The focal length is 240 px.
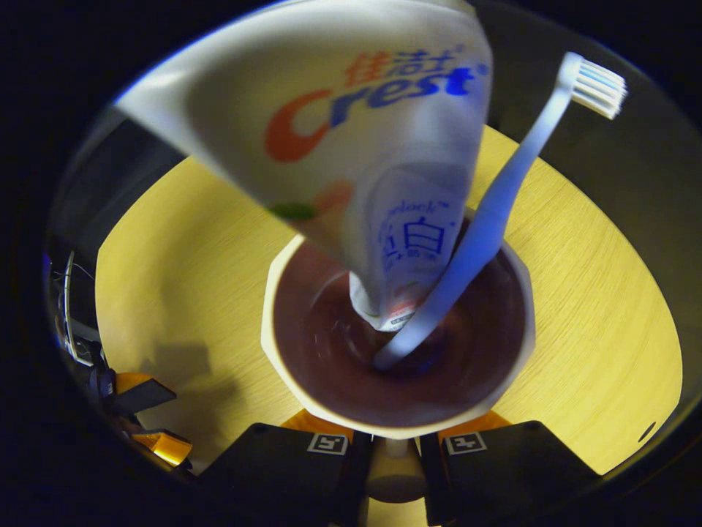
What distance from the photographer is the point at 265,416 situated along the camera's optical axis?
0.156 metres

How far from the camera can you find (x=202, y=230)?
0.254m

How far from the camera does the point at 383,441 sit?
2.55 inches

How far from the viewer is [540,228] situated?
0.168 m

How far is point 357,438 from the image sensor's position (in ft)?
0.213

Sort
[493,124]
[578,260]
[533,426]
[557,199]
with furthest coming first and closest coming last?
1. [493,124]
2. [557,199]
3. [578,260]
4. [533,426]

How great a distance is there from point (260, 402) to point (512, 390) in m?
0.210

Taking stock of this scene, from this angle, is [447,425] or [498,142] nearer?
[447,425]

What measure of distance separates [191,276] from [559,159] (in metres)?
0.452

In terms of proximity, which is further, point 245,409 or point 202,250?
point 202,250

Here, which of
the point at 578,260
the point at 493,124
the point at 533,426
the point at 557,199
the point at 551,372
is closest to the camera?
the point at 533,426

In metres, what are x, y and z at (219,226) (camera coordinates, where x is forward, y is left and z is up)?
(0.248, 0.159, 0.050)

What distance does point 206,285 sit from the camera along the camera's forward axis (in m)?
0.225

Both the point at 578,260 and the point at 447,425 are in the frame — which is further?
the point at 578,260

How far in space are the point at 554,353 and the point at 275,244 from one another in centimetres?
27.7

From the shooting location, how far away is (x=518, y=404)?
4.64 inches

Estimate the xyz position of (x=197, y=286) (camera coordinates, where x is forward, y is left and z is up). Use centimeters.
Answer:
(22.9, 18.0, -2.8)

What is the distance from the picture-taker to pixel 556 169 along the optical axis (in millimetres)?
177

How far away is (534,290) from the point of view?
0.152 meters

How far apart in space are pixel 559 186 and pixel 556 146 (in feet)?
0.192

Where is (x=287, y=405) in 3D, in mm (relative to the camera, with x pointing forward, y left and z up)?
(158, 60, -131)

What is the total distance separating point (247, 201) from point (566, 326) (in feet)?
1.164

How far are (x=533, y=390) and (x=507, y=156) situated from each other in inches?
11.16
